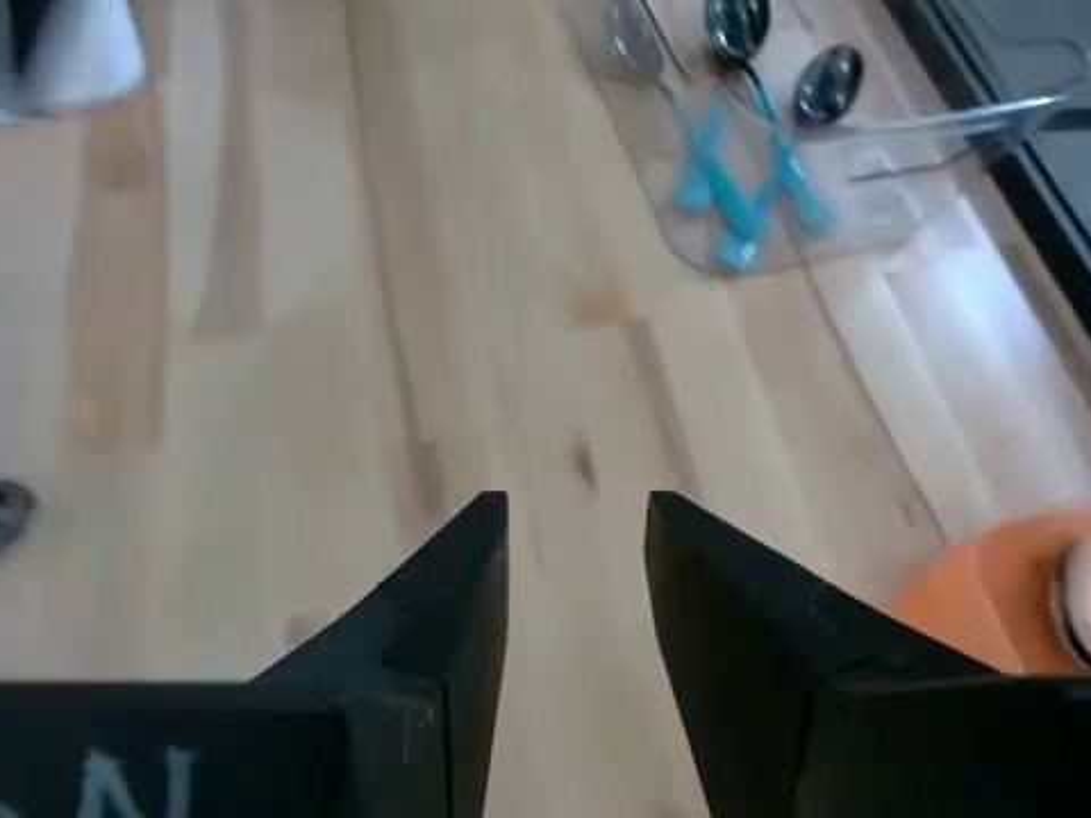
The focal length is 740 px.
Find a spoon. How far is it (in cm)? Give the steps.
Position in the image: (828, 82)
Edge pixels: (828, 48), (828, 123)
Size in the image = 123 − 48 = 75 px
Actual size ≈ 4.3 cm
Depth = focal length × actual size ÷ size in the image = 740 × 4.3 ÷ 75 = 42.4 cm
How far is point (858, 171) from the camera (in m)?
0.413
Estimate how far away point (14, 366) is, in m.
0.316
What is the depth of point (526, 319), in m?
0.349
